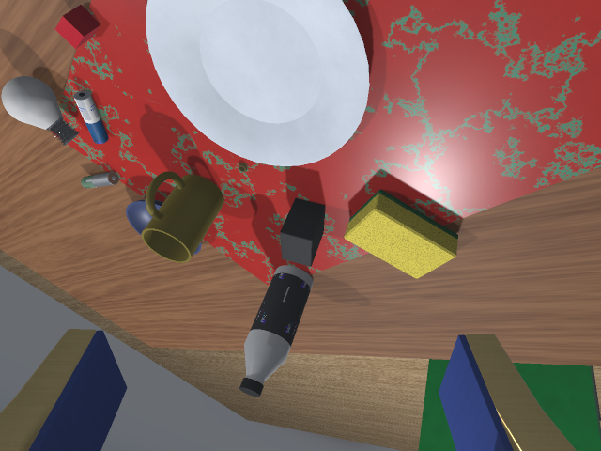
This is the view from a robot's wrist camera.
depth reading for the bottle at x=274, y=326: 0.542 meters
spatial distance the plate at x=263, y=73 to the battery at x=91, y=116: 0.239 meters
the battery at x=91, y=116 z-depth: 0.463 meters
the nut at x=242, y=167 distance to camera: 0.469 meters
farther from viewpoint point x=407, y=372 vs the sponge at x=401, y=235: point x=407, y=372
